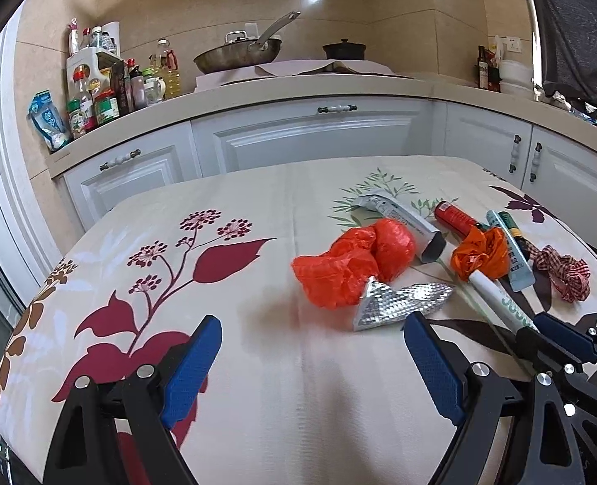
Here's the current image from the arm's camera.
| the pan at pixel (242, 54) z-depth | 62.9cm. |
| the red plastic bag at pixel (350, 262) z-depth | 14.2cm. |
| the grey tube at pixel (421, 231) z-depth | 18.8cm. |
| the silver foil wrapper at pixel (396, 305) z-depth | 14.6cm. |
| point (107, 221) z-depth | 37.0cm. |
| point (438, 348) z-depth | 7.7cm. |
